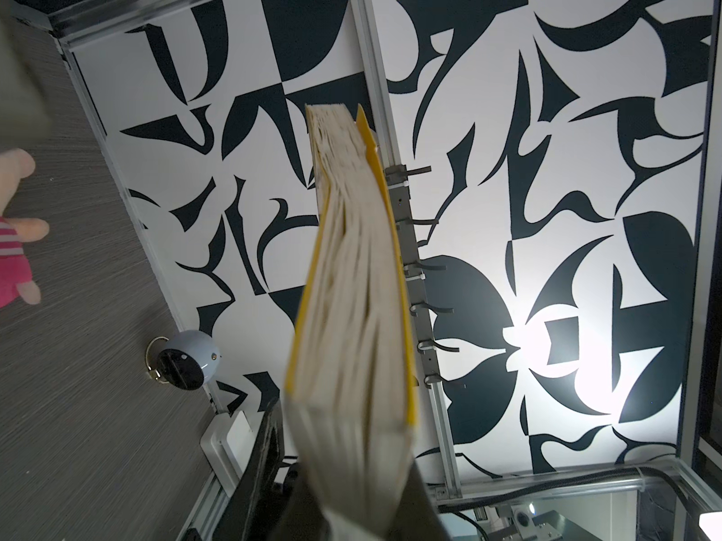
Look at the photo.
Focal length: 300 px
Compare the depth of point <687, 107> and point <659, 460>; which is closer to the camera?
Point <687, 107>

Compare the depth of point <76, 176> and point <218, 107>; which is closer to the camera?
Point <76, 176>

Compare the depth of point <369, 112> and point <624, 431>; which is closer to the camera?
Point <369, 112>

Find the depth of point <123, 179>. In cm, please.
54 cm

